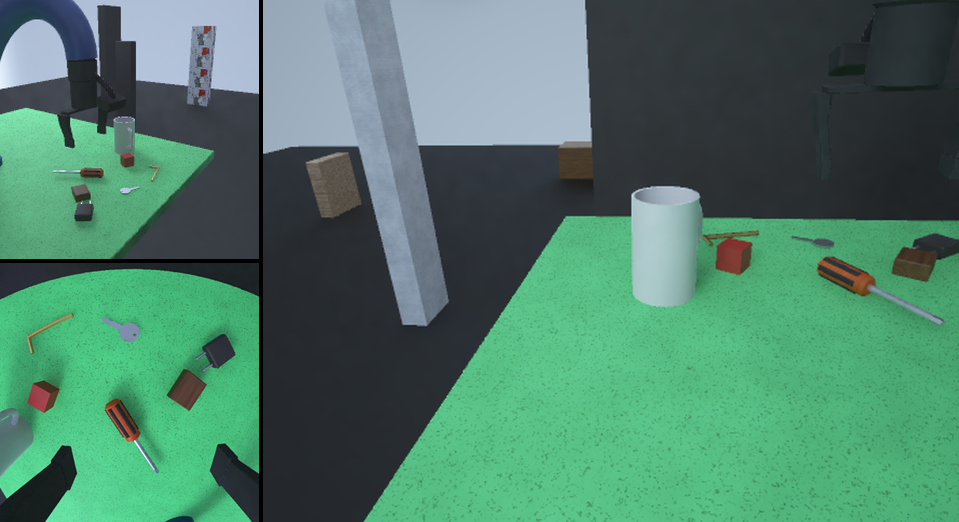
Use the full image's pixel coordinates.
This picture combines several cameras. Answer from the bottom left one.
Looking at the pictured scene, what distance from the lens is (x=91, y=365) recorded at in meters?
0.206

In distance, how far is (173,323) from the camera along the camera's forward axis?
195 millimetres

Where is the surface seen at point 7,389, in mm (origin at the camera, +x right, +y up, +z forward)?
(-209, 10, 212)

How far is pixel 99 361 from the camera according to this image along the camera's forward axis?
0.673 ft

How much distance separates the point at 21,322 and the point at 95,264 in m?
0.582

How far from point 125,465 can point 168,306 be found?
0.252 meters

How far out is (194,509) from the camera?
0.877 feet

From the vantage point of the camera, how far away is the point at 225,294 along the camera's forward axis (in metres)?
0.181

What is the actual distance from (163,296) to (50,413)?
0.238 meters

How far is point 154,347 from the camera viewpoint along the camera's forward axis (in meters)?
0.202

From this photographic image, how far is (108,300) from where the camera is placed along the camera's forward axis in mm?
188

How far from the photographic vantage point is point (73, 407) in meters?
0.218

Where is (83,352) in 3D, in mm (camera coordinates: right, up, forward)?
(-63, 56, 202)

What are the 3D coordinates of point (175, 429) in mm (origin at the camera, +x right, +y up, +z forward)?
(70, -56, 225)

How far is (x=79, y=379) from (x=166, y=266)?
706 millimetres

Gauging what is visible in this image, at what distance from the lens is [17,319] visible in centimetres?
18.9

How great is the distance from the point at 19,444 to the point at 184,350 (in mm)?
276
